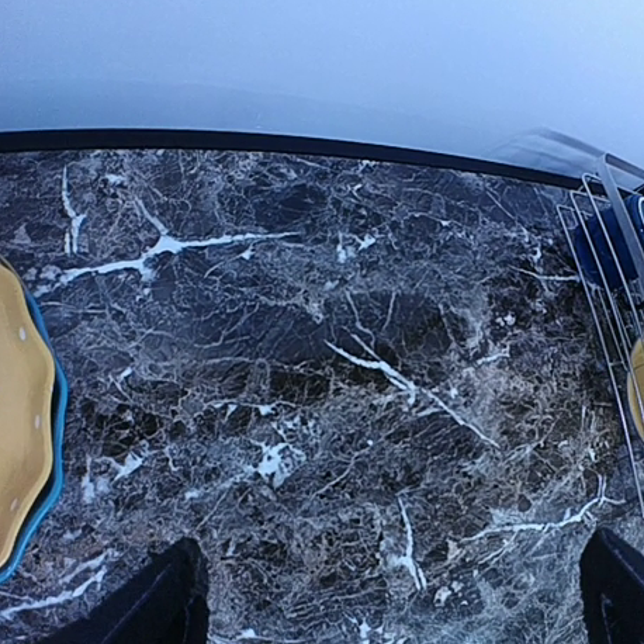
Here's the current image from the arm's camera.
What depth does the camera see the yellow dotted plate near (0, 371) at? -> That's 188 mm.
What depth does the camera see the blue plate near (51, 491) at? -> That's 176 mm.
State whether the yellow dotted plate near (0, 371) appears left or right of the gripper. -> Easy: left.
The blue plate near (51, 491) — left of the gripper or not? Yes or no? -> yes
